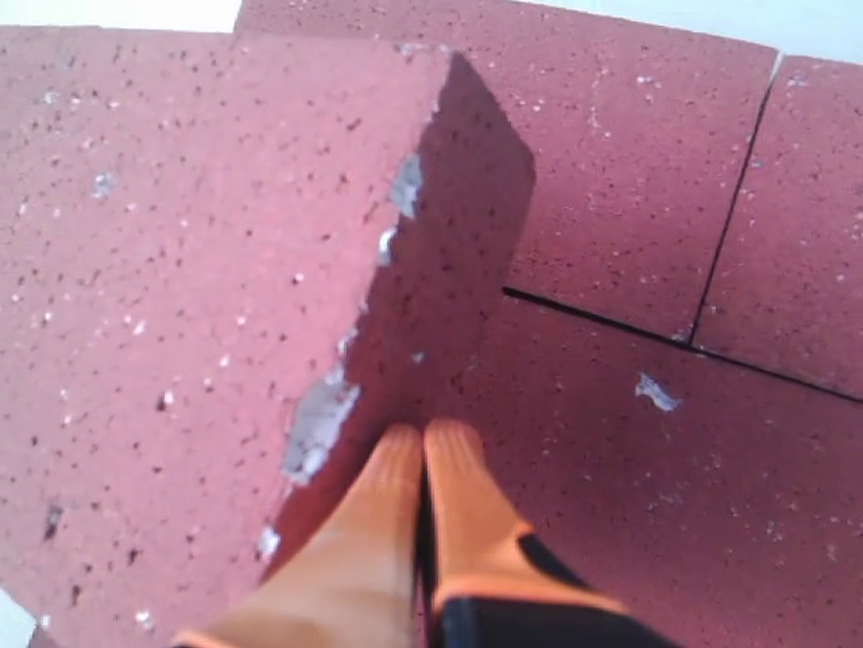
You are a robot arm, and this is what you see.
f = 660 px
The gap between the jaw tips and the brick at (784, 311) is about 18 cm.
